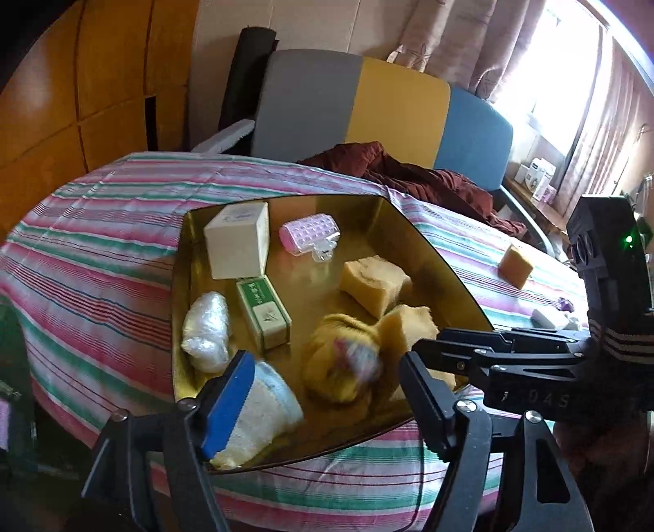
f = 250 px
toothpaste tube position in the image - Not in view
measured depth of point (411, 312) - 19.3 centimetres
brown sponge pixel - (515, 265)
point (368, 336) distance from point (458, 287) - 13.6 centimetres
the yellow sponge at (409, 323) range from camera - 18.6 centimetres
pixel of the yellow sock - (340, 360)
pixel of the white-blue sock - (265, 413)
